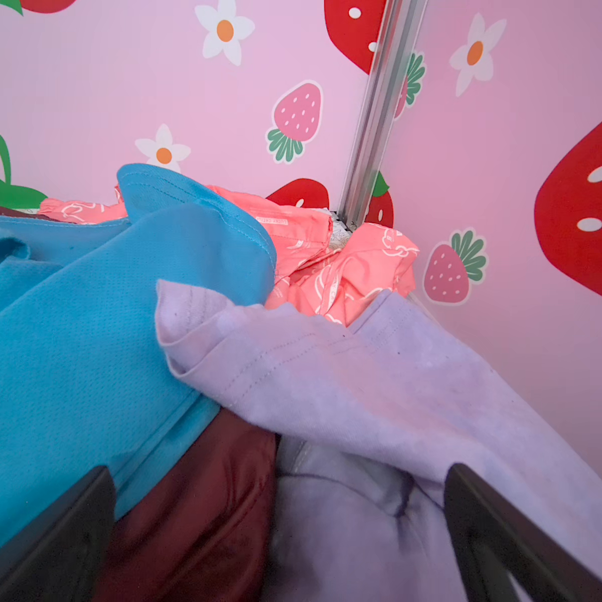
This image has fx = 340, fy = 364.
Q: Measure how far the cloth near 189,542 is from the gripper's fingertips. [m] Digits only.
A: 0.043
